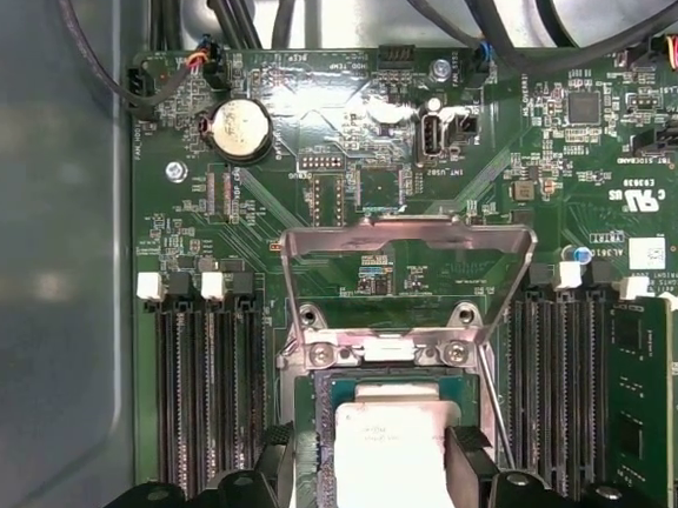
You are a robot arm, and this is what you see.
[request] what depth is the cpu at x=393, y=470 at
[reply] 6.1 in
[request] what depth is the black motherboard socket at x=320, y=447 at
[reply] 6.4 in
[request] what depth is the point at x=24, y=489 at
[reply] 4.4 in
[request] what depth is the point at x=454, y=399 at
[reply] 6.2 in
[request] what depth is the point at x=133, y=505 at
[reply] 3.6 in
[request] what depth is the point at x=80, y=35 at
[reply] 5.2 in
